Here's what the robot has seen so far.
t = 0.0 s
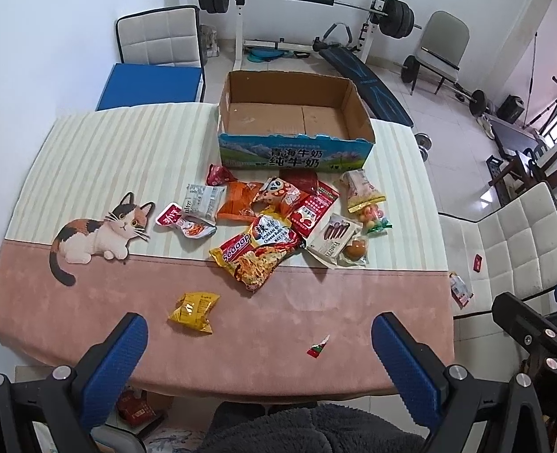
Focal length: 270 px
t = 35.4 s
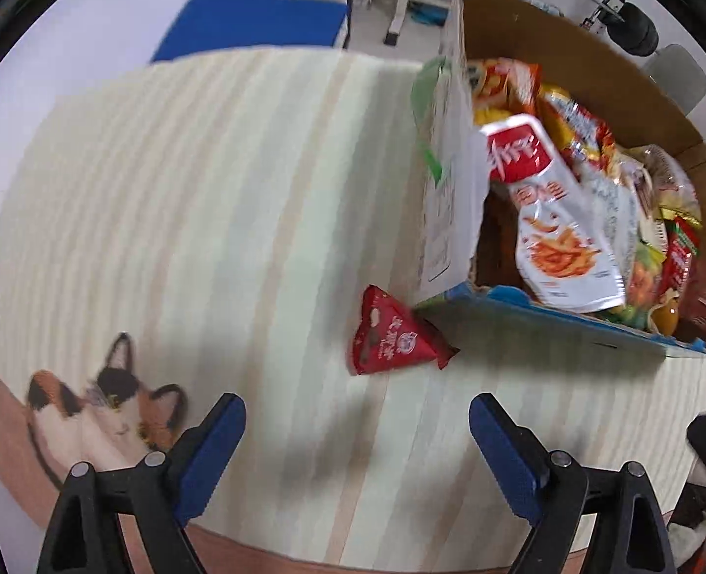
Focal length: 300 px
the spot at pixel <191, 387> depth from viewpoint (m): 0.192
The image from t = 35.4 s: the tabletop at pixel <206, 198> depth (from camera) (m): 0.217
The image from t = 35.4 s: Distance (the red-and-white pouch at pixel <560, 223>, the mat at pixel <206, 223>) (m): 0.243
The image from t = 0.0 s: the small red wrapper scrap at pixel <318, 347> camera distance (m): 0.478
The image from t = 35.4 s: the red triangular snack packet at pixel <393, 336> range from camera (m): 0.189
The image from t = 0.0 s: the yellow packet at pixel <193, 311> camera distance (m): 0.445
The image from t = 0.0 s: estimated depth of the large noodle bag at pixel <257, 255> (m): 0.509
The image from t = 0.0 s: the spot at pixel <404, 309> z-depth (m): 0.524
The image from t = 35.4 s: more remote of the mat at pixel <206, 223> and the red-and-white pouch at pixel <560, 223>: mat
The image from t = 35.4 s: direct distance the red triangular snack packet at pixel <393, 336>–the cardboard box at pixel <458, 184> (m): 0.107
